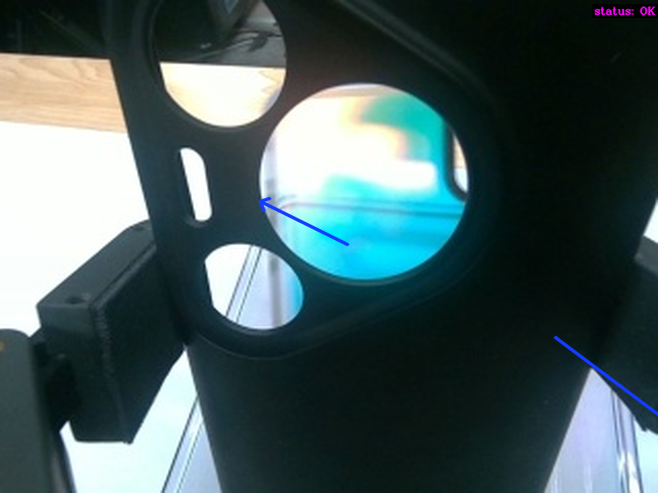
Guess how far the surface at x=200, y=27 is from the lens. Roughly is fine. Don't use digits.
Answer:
one thousand four hundred seventeen millimetres
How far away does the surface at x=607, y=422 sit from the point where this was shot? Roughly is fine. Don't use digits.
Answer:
one hundred fifty-six millimetres
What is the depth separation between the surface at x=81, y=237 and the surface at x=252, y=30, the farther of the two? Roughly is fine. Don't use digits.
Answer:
one thousand three hundred two millimetres
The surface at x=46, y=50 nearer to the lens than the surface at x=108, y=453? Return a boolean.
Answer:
false
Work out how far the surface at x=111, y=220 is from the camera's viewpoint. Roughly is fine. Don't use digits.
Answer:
two hundred fifty-two millimetres
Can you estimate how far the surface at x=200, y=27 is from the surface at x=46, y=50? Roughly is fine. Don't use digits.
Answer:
four hundred forty-two millimetres
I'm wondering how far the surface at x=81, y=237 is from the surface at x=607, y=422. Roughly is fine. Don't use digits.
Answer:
two hundred sixty-one millimetres
